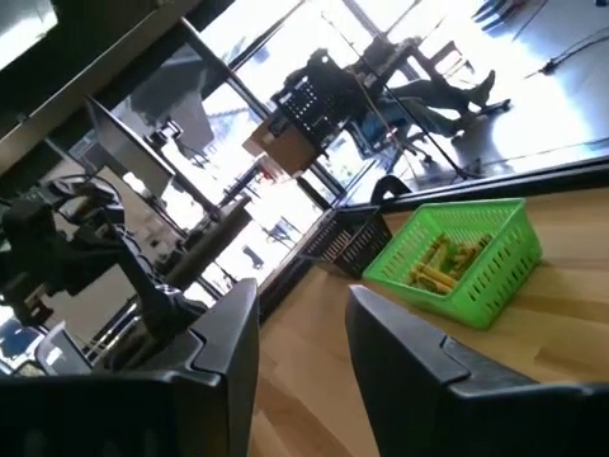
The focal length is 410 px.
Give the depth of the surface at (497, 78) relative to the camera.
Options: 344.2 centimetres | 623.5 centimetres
344.2 centimetres
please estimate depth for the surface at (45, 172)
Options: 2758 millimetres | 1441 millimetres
2758 millimetres
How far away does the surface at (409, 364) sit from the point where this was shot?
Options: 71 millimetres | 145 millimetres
71 millimetres
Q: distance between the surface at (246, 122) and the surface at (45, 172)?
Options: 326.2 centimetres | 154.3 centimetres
154.3 centimetres
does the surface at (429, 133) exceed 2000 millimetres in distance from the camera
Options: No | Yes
Yes
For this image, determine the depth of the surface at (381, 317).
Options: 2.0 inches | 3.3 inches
3.3 inches
